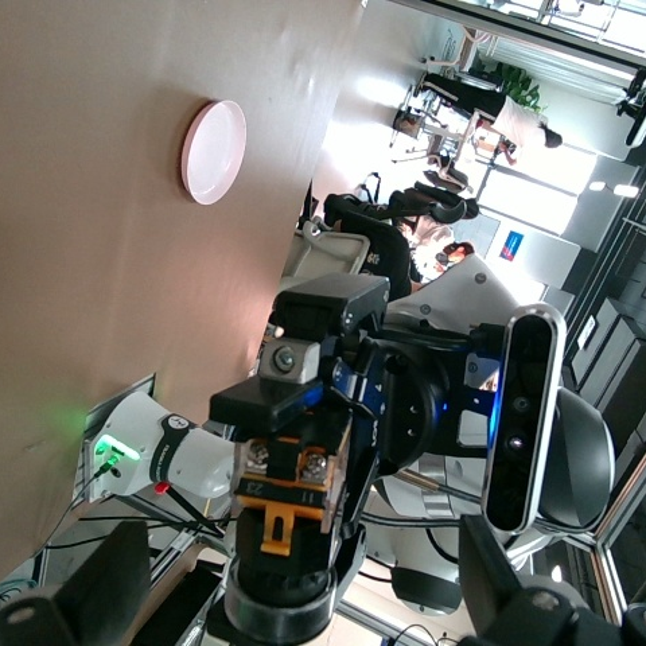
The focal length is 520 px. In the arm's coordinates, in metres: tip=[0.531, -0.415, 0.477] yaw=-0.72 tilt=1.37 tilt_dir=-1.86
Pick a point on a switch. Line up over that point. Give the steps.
Switch: at (290, 505)
Spot straight below the gripper: (307, 526)
Gap right in the image ≈ 0.003 m
Gap up in the image ≈ 0.024 m
Image right, in the arm's axes = (cos(yaw), sin(yaw)) = (cos(-0.72), sin(-0.72)) = (0.752, -0.659)
Image up, in the arm's axes = (-sin(yaw), cos(yaw)) = (0.659, 0.752)
Move = gap right × image right + gap up × image up = 0.003 × (0.752, -0.659) + 0.024 × (0.659, 0.752) = (0.018, 0.016) m
Goal = tip + move = (0.531, -0.415) + (0.018, 0.016) = (0.549, -0.399) m
Length of the move = √(0.018² + 0.016²) = 0.024 m
Already lined up (within 0.02 m)? 0.024 ≥ 0.02, so no
